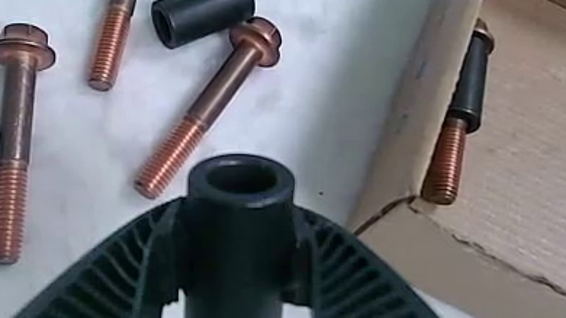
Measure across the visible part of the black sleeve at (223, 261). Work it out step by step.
Real size ≈ 2.1 cm
Edges: (180, 263), (293, 260)
Size in the image = √((293 - 180)² + (263 - 260)²) = 113 px
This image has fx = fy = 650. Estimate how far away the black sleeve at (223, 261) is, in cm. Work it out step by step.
Depth = focal length · real size / size in the image = 650 · 2.1 / 113 = 12.1 cm
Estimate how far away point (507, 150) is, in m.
0.251
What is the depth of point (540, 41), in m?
0.281
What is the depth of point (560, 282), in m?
0.232
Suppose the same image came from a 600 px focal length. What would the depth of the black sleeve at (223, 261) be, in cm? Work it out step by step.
Depth = focal length · real size / size in the image = 600 · 2.1 / 113 = 11.2 cm
